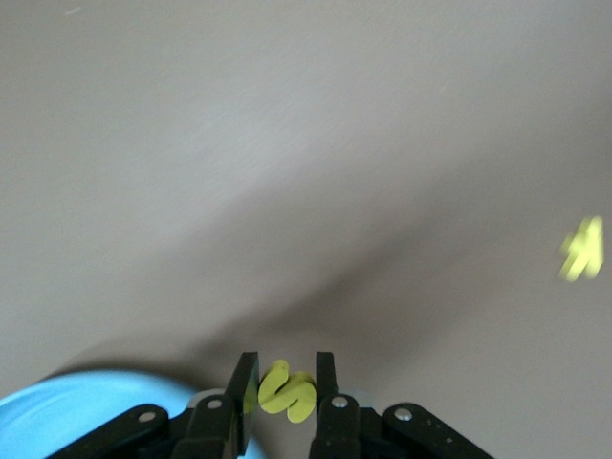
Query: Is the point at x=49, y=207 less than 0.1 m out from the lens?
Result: No.
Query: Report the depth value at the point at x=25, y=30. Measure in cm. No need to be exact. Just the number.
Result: 20
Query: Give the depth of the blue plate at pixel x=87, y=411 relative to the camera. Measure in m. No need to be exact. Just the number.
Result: 0.22
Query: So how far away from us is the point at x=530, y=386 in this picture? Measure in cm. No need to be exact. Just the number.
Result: 25
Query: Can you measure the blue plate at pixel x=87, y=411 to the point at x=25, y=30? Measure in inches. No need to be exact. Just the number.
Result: 9
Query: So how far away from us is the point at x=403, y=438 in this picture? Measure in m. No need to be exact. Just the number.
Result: 0.10
